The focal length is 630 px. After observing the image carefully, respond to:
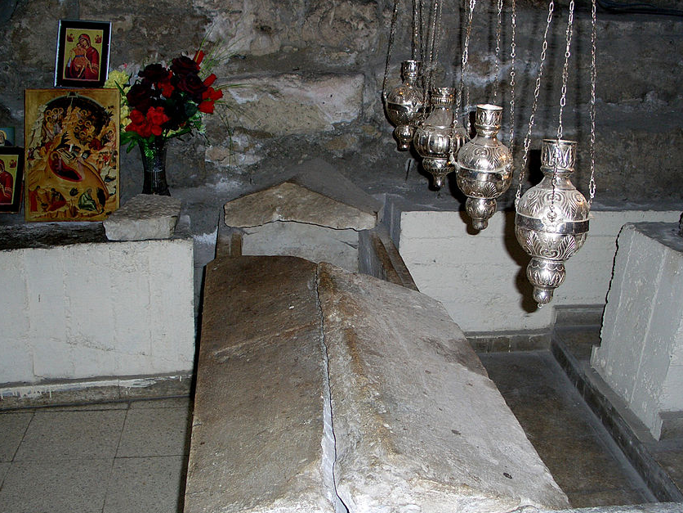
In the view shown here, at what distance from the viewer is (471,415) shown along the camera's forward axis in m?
1.83

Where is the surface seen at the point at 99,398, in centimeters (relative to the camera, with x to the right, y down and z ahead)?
(-123, 72, 322)

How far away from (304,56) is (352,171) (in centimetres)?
78

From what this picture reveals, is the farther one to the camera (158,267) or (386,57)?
(386,57)

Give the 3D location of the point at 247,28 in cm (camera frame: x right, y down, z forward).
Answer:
(-57, -137, 382)

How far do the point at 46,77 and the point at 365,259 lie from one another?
7.04 ft

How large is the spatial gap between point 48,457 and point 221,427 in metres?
1.49

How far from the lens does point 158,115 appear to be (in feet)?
11.0

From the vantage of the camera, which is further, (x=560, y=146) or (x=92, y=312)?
(x=92, y=312)

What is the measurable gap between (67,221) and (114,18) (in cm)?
122

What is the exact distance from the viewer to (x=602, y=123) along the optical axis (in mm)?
4062

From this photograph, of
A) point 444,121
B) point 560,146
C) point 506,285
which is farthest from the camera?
point 506,285

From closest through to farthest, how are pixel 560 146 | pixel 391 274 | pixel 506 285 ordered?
pixel 560 146
pixel 391 274
pixel 506 285

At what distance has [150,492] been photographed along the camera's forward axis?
2664mm

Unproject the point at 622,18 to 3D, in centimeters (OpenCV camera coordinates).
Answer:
(185, -157, 418)

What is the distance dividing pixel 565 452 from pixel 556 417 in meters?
0.29

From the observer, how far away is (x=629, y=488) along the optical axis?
2769 mm

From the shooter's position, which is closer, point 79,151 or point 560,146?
point 560,146

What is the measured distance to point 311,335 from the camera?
7.03ft

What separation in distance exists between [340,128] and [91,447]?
7.62ft

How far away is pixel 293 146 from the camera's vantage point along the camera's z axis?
158 inches

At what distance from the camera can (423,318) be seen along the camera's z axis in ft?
7.84

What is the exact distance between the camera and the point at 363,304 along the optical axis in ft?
7.55
